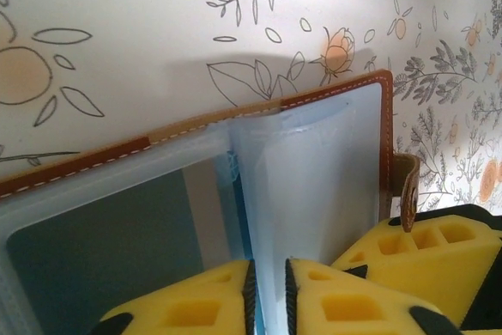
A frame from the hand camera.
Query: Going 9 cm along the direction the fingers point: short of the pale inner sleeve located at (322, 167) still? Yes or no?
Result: No.
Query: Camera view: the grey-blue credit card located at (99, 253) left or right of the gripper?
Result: The grey-blue credit card located at (99, 253) lies to the gripper's left.
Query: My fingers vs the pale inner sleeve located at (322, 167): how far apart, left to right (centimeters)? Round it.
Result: The side-to-side move that centers the gripper on the pale inner sleeve located at (322, 167) is 2 cm to the right.
